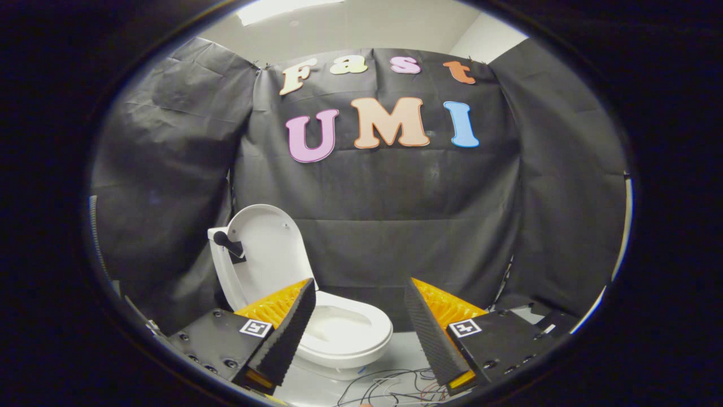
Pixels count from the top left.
- What's the range from the camera to the lid located at [265, 249]? [centimetres]
- 55.9 cm.
- Is the separation between pixel [508, 289] and the camera under 40 cm?
- No.
- So how far away from us is pixel [242, 300] in this picture? [centimetres]
- 38.8 cm.
- How far would I have to move to get from the lid located at [265, 249] to pixel [419, 164] in a straight line? [centimetres]
- 73.4 cm.
- Work out how far pixel [312, 227] is from the camera's viewpoint. [centimetres]
- 87.1 cm.
- Find the real distance, not the image one, between pixel [508, 289] and pixel [312, 227]. [centimetres]
- 118.7 cm.
